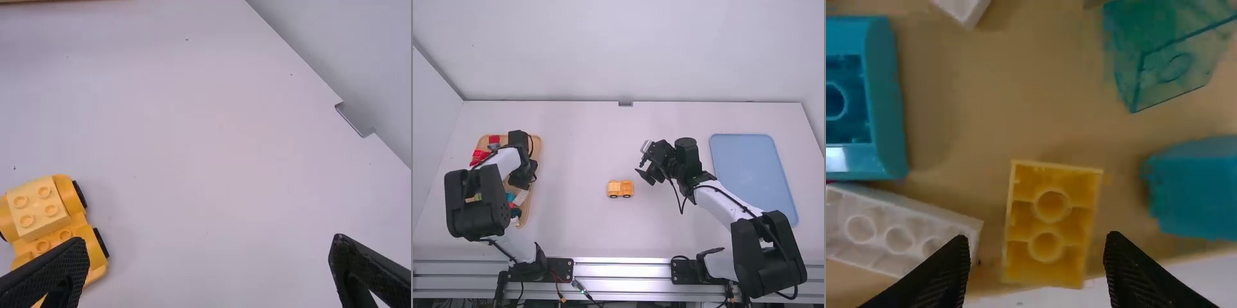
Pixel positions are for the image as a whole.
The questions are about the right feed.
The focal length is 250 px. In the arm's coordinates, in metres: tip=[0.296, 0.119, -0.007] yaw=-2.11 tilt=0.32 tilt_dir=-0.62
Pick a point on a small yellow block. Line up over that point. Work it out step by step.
Small yellow block: at (1048, 240)
Where the gripper would land: (1038, 247)
Error right in the picture ~ 0.004 m
Error up in the picture ~ 0.005 m
Picture right, in the arm's axes = (cos(yaw), sin(yaw)) = (cos(-2.11), sin(-2.11)) = (-0.513, -0.858)
Picture up, in the arm's axes = (-sin(yaw), cos(yaw)) = (0.858, -0.513)
Move = error right * picture right + error up * picture up = 0.004 * (-0.513, -0.858) + 0.005 * (0.858, -0.513) = (0.002, -0.006) m
Goal = tip + move = (0.296, 0.119) + (0.002, -0.006) = (0.298, 0.113) m
Distance to move = sqrt(0.002**2 + (-0.006)**2) = 0.006 m
Lined up to begin with (within 0.02 m)? 0.006 < 0.02, so yes
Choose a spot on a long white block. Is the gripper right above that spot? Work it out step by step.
Long white block: at (896, 239)
Where the gripper would land: (1038, 247)
Error right in the picture ~ -0.062 m
Error up in the picture ~ -0.004 m
Picture right, in the arm's axes = (cos(yaw), sin(yaw)) = (cos(-2.11), sin(-2.11)) = (-0.513, -0.858)
Picture up, in the arm's axes = (-sin(yaw), cos(yaw)) = (0.858, -0.513)
Move = error right * picture right + error up * picture up = -0.062 * (-0.513, -0.858) + (-0.004) * (0.858, -0.513) = (0.028, 0.055) m
Goal = tip + move = (0.296, 0.119) + (0.028, 0.055) = (0.324, 0.174) m
Distance to move = sqrt(0.028**2 + 0.055**2) = 0.062 m
Lined up (within 0.02 m)? 0.062 >= 0.02, so no
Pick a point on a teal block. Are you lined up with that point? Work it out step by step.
Teal block: at (1199, 189)
Where the gripper would land: (1038, 247)
Error right in the picture ~ 0.057 m
Error up in the picture ~ 0.023 m
Picture right, in the arm's axes = (cos(yaw), sin(yaw)) = (cos(-2.11), sin(-2.11)) = (-0.513, -0.858)
Picture up, in the arm's axes = (-sin(yaw), cos(yaw)) = (0.858, -0.513)
Move = error right * picture right + error up * picture up = 0.057 * (-0.513, -0.858) + 0.023 * (0.858, -0.513) = (-0.010, -0.061) m
Goal = tip + move = (0.296, 0.119) + (-0.010, -0.061) = (0.286, 0.058) m
Distance to move = sqrt((-0.010)**2 + (-0.061)**2) = 0.062 m
Lined up (within 0.02 m)? 0.062 >= 0.02, so no
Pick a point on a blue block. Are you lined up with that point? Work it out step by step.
Blue block: at (887, 108)
Where the gripper would land: (1038, 247)
Error right in the picture ~ -0.057 m
Error up in the picture ~ 0.052 m
Picture right, in the arm's axes = (cos(yaw), sin(yaw)) = (cos(-2.11), sin(-2.11)) = (-0.513, -0.858)
Picture up, in the arm's axes = (-sin(yaw), cos(yaw)) = (0.858, -0.513)
Move = error right * picture right + error up * picture up = -0.057 * (-0.513, -0.858) + 0.052 * (0.858, -0.513) = (0.074, 0.022) m
Goal = tip + move = (0.296, 0.119) + (0.074, 0.022) = (0.370, 0.141) m
Distance to move = sqrt(0.074**2 + 0.022**2) = 0.077 m
Lined up (within 0.02 m)? 0.077 >= 0.02, so no
